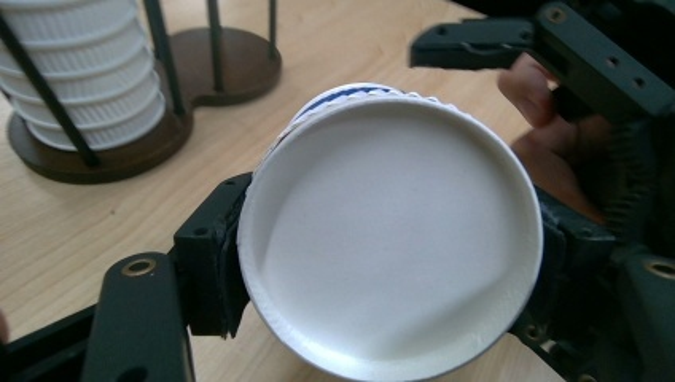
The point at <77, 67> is 67 millimeters above the table.
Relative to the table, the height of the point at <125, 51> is 66 millimeters.
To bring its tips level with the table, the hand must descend 89 millimeters.
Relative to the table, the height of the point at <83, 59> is 70 millimeters.
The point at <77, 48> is 75 millimeters above the table.
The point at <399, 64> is 0 millimeters above the table.
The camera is 174 millimeters above the table.
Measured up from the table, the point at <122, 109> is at 36 millimeters.
